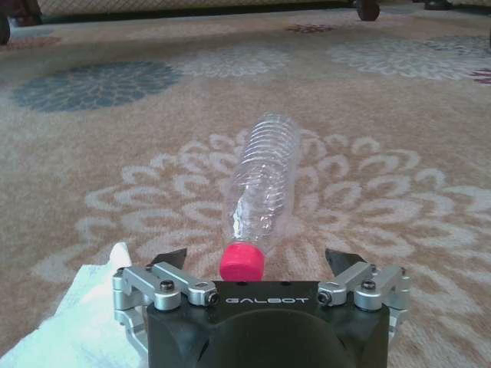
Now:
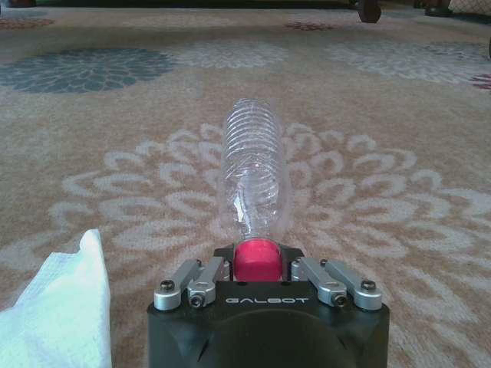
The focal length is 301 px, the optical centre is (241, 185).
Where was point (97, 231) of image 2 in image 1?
[124, 243]
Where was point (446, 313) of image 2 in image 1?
[452, 306]
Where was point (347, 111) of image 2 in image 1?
[350, 114]
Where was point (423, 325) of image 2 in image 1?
[430, 318]
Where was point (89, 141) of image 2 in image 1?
[106, 157]
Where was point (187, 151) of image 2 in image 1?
[199, 162]
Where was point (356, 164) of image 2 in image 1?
[361, 167]
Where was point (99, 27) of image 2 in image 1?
[104, 42]
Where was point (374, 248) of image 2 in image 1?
[382, 247]
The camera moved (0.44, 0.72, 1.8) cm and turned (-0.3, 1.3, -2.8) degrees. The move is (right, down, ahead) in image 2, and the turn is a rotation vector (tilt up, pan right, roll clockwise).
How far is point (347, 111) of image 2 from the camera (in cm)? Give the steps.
In image 1: (350, 114)
Lens distortion: small
Without the rotation = (350, 114) rotated by (0.3, -1.3, 2.8) degrees = (346, 118)
Shift in y = 118 − 111 = 7 px, too small to triangulate
Depth ≈ 48.4 cm
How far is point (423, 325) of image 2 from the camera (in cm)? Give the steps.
In image 1: (430, 318)
Lens distortion: small
Without the rotation = (430, 318) rotated by (0.3, -1.3, 2.8) degrees = (414, 323)
Shift in x = 414 − 423 = -9 px, too small to triangulate
Depth ≈ 19.7 cm
